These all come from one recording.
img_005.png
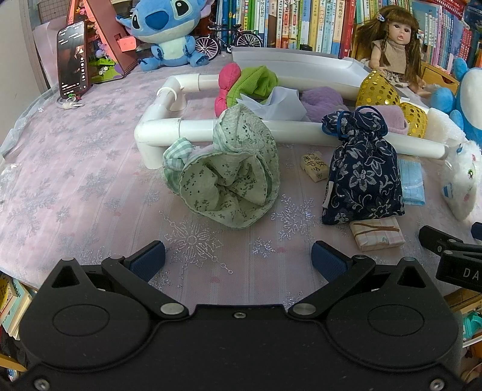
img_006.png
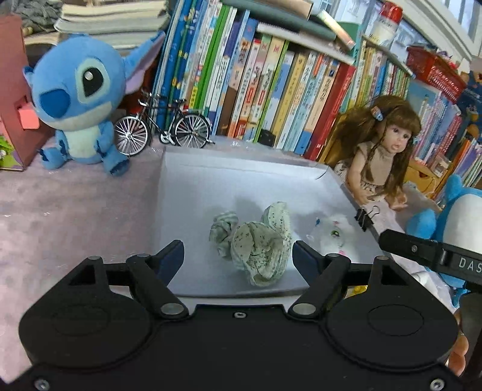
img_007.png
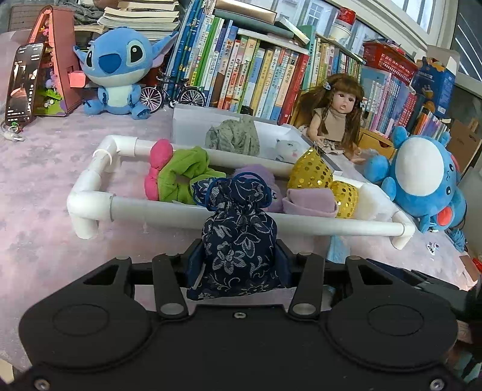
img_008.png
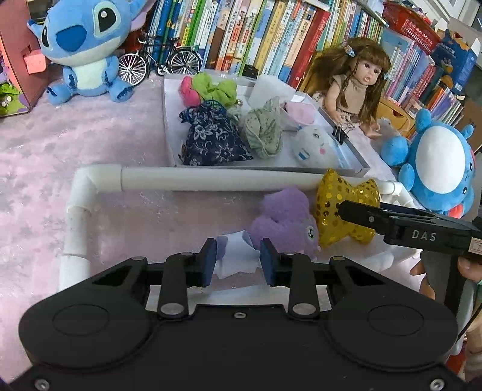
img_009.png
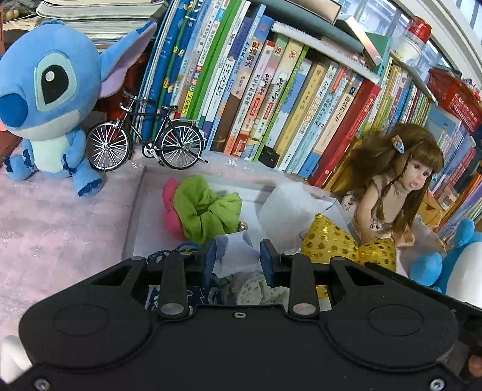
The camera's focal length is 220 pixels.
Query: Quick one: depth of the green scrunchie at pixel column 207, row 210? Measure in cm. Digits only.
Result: 22.1
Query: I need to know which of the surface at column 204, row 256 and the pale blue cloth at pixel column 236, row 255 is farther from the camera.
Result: pale blue cloth at pixel column 236, row 255
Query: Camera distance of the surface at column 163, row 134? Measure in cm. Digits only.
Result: 29.6
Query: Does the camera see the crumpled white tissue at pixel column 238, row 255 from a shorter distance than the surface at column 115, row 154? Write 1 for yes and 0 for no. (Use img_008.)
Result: 1
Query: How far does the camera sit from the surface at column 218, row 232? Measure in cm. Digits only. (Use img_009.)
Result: 20.7
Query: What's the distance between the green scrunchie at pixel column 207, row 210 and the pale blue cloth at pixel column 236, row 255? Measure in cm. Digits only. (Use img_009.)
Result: 9.1
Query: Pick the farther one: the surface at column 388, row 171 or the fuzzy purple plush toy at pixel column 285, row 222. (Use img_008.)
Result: surface at column 388, row 171
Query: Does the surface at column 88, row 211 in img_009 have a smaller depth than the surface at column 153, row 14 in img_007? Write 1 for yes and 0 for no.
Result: 1
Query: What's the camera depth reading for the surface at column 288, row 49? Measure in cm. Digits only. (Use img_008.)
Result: 44.7
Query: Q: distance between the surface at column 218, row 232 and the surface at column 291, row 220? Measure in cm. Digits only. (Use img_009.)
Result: 9.0
